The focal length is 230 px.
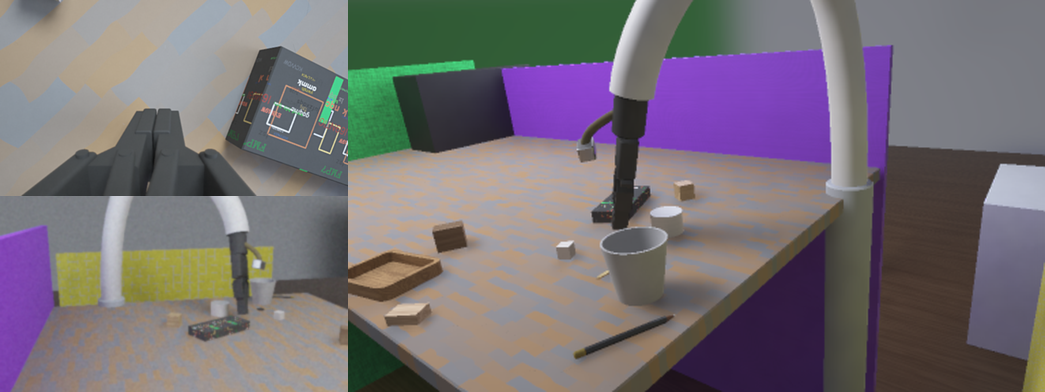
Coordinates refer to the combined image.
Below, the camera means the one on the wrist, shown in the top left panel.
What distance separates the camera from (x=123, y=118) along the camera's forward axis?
0.143 meters

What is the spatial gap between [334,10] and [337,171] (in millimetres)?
116

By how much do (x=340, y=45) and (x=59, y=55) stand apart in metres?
0.199

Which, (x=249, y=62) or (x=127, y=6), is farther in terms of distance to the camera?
(x=249, y=62)

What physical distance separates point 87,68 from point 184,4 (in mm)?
72

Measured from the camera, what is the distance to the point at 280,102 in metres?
0.139

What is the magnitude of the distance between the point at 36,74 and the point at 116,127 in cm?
5.5

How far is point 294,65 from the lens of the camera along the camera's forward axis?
0.456ft

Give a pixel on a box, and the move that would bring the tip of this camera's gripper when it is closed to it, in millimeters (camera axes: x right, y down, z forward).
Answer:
[294,115], offset (85, -8, 10)

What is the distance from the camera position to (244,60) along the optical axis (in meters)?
0.158

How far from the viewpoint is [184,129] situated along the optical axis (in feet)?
0.501

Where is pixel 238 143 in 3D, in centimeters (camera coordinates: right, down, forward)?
(4.0, 2.8, 14.2)

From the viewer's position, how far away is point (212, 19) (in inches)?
5.89

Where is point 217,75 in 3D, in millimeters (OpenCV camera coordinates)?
(30, -15, 154)

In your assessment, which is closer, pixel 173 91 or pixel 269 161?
pixel 173 91

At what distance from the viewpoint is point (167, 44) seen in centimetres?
14.5

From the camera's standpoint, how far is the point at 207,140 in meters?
0.157

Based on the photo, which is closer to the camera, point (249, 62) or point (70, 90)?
point (70, 90)
